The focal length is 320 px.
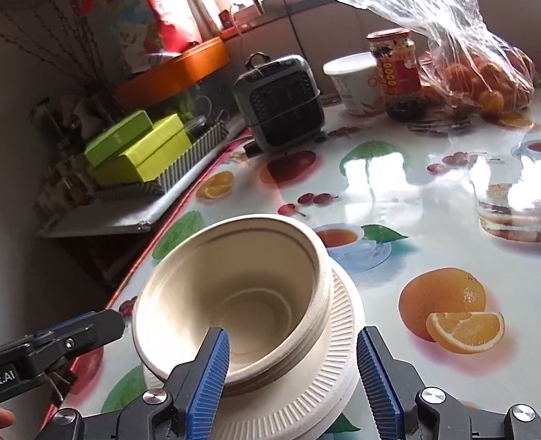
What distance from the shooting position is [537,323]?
0.14 m

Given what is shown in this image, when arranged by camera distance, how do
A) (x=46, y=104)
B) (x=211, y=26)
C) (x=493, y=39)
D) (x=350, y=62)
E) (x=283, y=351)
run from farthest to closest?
(x=46, y=104), (x=211, y=26), (x=350, y=62), (x=493, y=39), (x=283, y=351)

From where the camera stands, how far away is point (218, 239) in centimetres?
23.3

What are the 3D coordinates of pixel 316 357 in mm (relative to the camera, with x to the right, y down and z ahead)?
(29, 88, 189)

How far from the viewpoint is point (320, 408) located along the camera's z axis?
0.15 metres

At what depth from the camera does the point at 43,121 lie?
0.89 metres

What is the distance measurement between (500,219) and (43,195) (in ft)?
3.89

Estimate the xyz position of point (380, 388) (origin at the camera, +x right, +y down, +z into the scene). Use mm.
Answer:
(32, 49, 80)

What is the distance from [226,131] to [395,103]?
393mm

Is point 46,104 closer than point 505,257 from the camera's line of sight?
No

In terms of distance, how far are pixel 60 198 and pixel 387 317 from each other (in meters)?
1.03

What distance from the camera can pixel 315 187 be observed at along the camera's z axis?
0.37m

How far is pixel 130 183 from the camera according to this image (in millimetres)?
615

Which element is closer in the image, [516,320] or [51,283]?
[516,320]

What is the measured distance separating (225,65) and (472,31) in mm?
583

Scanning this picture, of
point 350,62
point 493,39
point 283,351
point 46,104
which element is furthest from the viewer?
point 46,104

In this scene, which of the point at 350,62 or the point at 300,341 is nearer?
the point at 300,341

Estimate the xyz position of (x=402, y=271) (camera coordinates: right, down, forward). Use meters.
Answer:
(0.102, 0.039, 0.229)

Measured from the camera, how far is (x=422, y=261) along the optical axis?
0.745ft

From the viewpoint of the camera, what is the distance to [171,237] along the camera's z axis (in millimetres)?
414

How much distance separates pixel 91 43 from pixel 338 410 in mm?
1091

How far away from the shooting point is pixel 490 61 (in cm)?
33.2

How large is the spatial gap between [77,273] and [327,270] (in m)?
1.14
